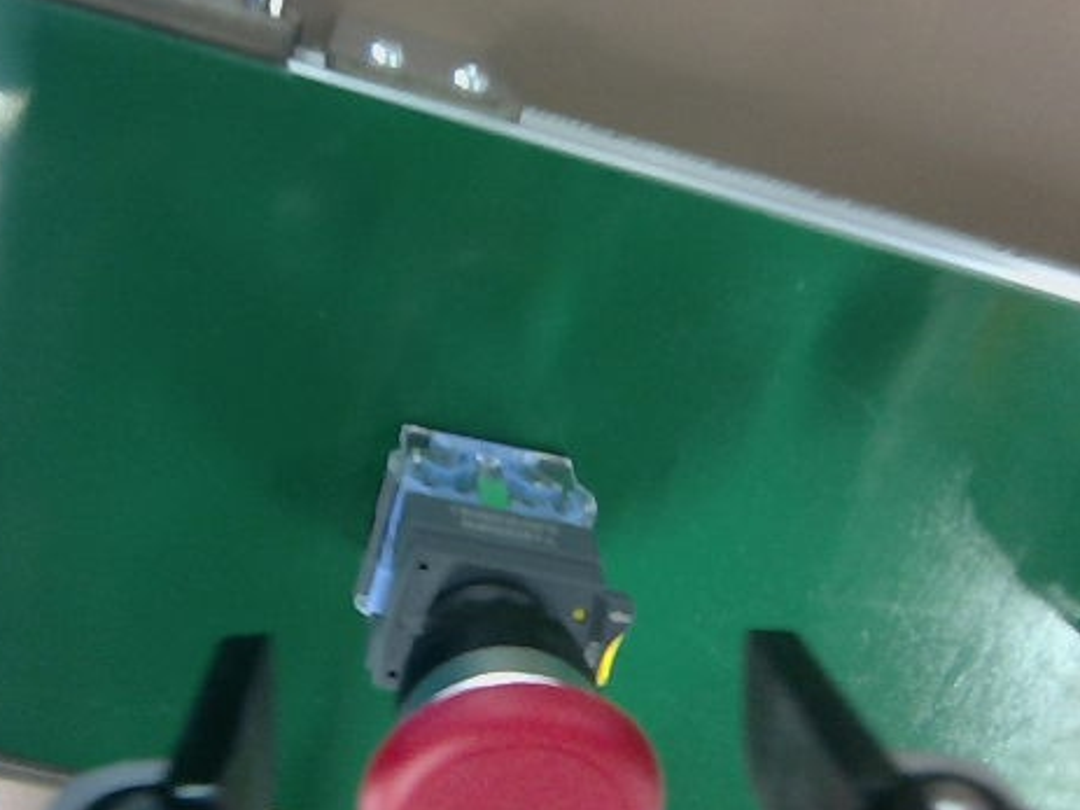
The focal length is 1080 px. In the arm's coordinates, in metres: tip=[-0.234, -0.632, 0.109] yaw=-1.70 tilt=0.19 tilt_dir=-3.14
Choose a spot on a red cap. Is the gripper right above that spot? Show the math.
Red cap: at (509, 769)
Spot straight below the gripper: (503, 684)
Offset right in the picture ≈ -0.001 m
Offset up in the picture ≈ 0.000 m
Picture right, in the arm's axes = (cos(yaw), sin(yaw)) = (cos(-1.70), sin(-1.70)) = (-0.129, -0.992)
Picture up, in the arm's axes = (-sin(yaw), cos(yaw)) = (0.992, -0.129)
Move = offset right × picture right + offset up × picture up = -0.001 × (-0.129, -0.992) + 0.000 × (0.992, -0.129) = (0.000, 0.001) m
Target = tip + move = (-0.234, -0.632) + (0.000, 0.001) = (-0.234, -0.631) m
Distance to move = √(0.000² + 0.001²) = 0.001 m
Lined up (within 0.02 m)? 0.001 < 0.02, so yes
